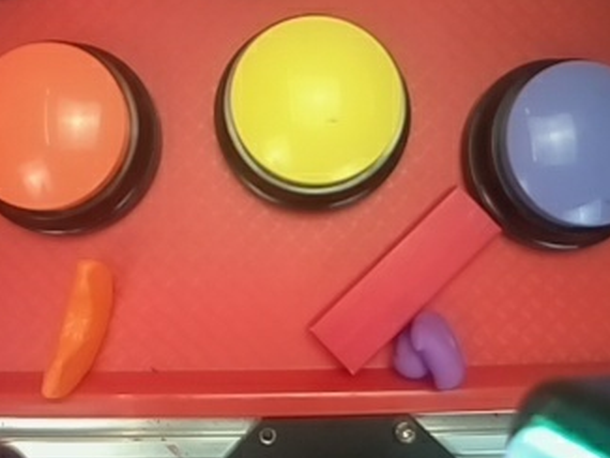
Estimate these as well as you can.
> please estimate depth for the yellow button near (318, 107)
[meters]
Approximately 0.253m
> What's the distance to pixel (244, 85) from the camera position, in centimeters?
Approximately 25.7cm
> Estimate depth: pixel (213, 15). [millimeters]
Approximately 294mm
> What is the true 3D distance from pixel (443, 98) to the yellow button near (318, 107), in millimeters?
Approximately 74mm
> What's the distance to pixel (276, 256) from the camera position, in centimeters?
Approximately 28.4cm
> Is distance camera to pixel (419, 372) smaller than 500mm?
Yes
